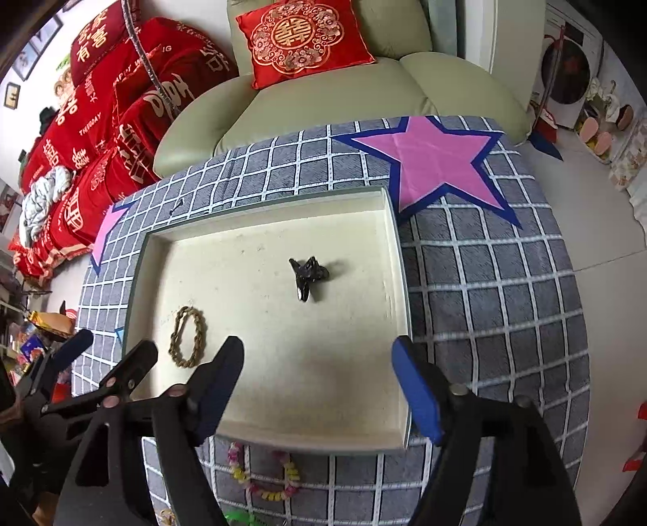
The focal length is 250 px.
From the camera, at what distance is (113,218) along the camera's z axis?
0.38 meters

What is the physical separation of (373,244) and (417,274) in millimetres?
49

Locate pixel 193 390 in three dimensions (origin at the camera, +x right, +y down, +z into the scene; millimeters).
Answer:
(-44, 40, 73)

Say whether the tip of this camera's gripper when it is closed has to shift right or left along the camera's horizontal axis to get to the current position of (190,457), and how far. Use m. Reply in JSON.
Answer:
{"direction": "left", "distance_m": 0.035}

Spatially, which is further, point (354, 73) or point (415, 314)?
point (354, 73)

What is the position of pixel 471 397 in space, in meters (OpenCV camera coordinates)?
(0.054, 0.042, 0.068)

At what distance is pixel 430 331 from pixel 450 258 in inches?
2.79

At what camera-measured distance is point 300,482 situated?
160 mm

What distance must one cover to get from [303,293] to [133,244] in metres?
0.31

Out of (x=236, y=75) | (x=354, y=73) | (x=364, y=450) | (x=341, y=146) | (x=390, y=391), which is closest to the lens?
(x=364, y=450)

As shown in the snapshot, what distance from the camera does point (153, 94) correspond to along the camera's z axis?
55.8cm

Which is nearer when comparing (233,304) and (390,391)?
(390,391)

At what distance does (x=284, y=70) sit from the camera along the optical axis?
1.920ft

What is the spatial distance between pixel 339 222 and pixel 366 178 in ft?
0.21

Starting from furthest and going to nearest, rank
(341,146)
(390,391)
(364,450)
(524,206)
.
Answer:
(341,146) > (524,206) > (390,391) > (364,450)

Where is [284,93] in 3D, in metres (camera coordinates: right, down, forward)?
(-0.093, -0.524, 0.569)

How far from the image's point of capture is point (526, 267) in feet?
0.59

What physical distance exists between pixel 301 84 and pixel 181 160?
0.40 metres

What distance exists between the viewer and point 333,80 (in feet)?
1.73

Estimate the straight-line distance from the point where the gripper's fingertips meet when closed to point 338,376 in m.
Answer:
0.07

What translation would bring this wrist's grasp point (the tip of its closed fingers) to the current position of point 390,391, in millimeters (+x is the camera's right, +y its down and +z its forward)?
(57, 54, 46)

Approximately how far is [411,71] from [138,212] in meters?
0.76

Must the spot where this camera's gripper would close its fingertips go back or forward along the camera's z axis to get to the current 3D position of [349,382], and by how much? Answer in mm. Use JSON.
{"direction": "forward", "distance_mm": 56}

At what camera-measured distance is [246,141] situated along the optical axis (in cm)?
49.1

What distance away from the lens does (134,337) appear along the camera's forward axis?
0.751 feet

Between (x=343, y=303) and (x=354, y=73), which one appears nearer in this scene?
(x=343, y=303)

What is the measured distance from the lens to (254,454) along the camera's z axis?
17.8 cm
